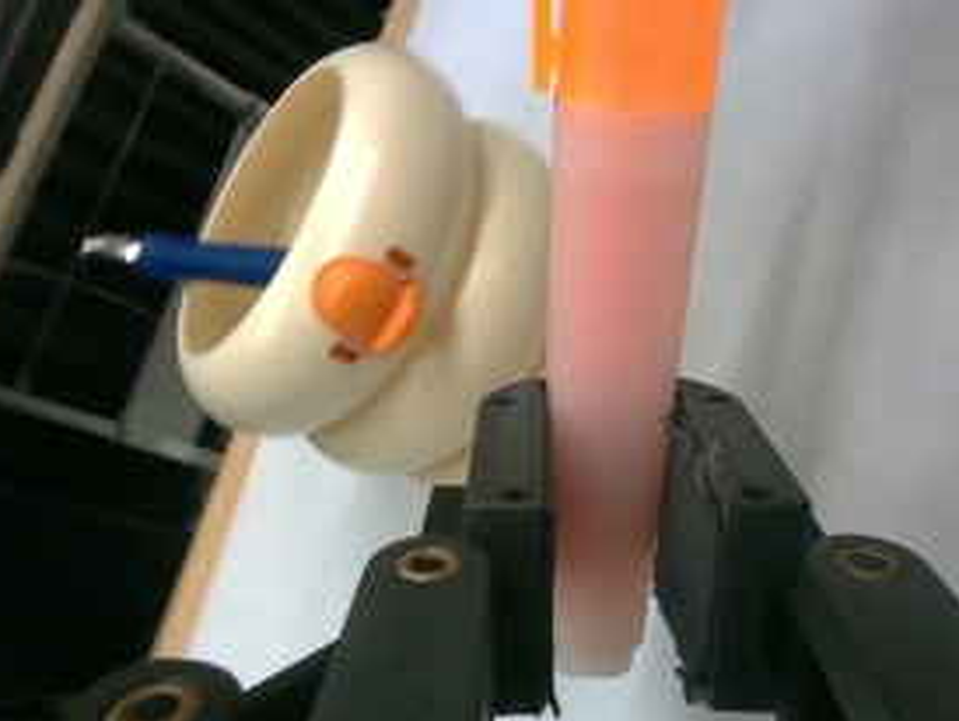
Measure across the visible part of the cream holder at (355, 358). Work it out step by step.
Real size ≈ 9.5 cm
Opposite edges: (318, 449), (443, 85)
Size in the image = √((443 - 318)² + (449 - 85)²) = 385 px
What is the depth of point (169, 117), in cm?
169.5
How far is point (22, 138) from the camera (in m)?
1.037
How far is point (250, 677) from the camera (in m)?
0.317
